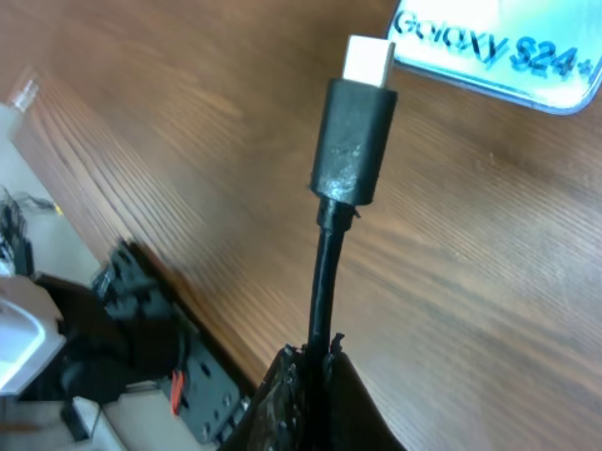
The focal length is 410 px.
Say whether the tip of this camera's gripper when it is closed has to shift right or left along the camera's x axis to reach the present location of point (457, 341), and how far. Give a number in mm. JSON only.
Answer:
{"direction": "right", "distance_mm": 112}

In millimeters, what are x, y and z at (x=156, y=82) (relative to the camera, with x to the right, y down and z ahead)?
(-188, -188, 540)

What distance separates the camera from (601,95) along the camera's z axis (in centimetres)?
27.1

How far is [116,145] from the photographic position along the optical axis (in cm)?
56.9

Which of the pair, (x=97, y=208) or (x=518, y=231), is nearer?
(x=518, y=231)

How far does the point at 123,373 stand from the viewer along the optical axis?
0.331 m

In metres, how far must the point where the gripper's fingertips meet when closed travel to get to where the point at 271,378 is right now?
0.020

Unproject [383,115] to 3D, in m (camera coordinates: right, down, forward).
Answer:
(0.017, -0.023, 0.085)

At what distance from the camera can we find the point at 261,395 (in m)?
0.073

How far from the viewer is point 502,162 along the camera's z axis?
300mm

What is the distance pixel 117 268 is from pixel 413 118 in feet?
1.216

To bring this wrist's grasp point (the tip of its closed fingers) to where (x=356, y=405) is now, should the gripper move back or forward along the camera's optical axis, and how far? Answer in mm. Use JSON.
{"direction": "back", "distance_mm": 28}

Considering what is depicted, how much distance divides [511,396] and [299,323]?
180 millimetres

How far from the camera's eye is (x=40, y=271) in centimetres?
226.8

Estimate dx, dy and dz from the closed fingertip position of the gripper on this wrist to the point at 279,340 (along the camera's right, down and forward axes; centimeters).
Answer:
(-2.5, 7.3, 28.7)

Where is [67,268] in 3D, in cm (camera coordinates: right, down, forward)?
(-119.1, 22.1, 213.8)

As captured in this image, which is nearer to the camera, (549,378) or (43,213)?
(549,378)

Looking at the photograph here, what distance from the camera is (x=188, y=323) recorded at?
1.348 ft

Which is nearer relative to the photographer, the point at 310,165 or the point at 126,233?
the point at 310,165

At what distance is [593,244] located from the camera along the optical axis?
0.262 metres

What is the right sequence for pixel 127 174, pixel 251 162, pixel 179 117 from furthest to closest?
1. pixel 127 174
2. pixel 179 117
3. pixel 251 162

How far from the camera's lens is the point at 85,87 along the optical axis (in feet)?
2.076

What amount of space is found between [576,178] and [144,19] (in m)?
0.569

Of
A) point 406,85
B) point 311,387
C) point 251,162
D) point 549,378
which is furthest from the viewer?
point 251,162

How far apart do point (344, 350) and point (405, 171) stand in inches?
6.33

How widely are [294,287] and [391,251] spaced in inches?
3.96

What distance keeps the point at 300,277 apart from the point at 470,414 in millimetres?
177
